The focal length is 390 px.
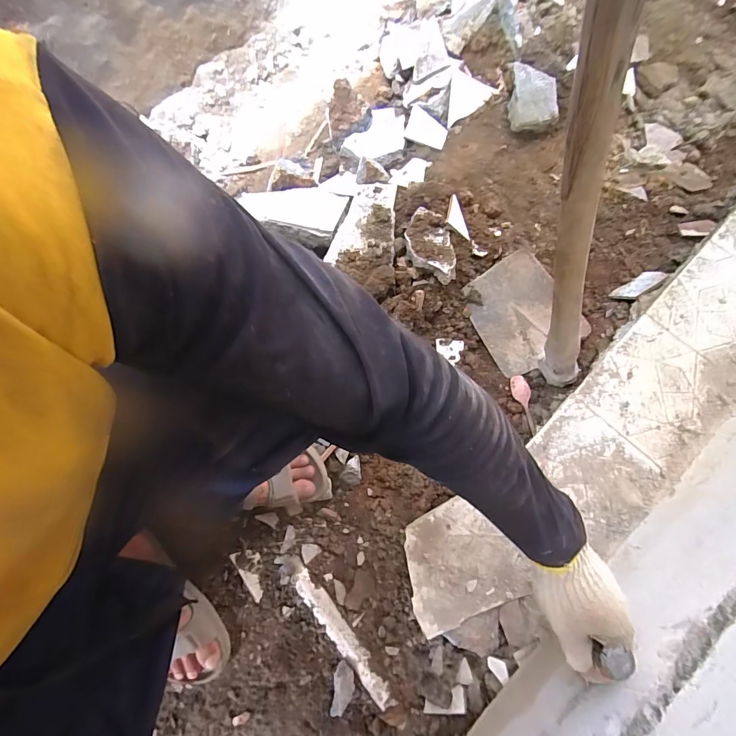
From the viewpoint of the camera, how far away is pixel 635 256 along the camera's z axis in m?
0.779

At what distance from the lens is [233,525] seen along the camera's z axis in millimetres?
660

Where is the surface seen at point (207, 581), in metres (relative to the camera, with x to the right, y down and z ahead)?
(-0.264, 0.351, 0.638)

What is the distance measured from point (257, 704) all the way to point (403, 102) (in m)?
1.228

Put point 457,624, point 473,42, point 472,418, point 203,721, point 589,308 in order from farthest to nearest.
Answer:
point 473,42
point 589,308
point 203,721
point 457,624
point 472,418

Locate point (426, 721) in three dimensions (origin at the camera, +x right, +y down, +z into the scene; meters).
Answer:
(0.086, 0.513, 0.564)

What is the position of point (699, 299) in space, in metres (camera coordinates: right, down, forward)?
(0.563, -0.117, 0.660)

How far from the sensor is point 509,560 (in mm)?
560

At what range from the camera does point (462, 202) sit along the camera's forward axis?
0.816m

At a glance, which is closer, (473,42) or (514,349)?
(514,349)

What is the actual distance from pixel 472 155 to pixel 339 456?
0.709 meters

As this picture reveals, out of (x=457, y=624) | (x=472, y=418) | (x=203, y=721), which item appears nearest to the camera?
(x=472, y=418)

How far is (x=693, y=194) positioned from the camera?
0.811 meters

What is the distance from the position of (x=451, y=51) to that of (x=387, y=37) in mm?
174

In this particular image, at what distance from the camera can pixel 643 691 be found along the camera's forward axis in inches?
14.13

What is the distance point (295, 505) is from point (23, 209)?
61.4cm

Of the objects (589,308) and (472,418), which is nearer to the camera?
(472,418)

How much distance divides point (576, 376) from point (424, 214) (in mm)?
400

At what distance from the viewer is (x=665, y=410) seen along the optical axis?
614mm

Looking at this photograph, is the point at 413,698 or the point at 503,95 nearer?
the point at 413,698

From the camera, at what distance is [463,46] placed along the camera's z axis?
856 mm

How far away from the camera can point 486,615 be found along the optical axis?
550mm

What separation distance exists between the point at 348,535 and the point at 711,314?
0.725m
